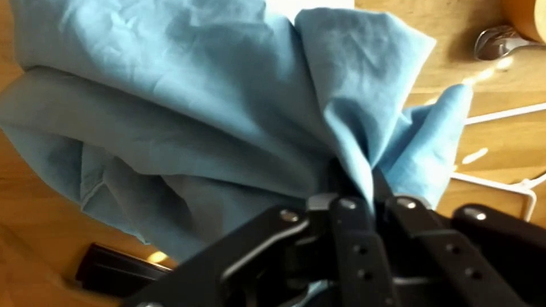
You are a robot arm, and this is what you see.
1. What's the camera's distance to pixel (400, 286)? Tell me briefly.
Estimated at 3.8 inches.
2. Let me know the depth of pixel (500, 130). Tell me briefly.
It's 19.8 inches away.
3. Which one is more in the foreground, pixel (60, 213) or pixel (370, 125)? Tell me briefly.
pixel (370, 125)
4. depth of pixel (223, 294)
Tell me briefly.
3.8 inches from the camera.
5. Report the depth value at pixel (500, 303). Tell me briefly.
Pixel (500, 303) sits about 3.1 inches away.
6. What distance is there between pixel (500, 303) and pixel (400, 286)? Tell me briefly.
It's about 0.9 inches.
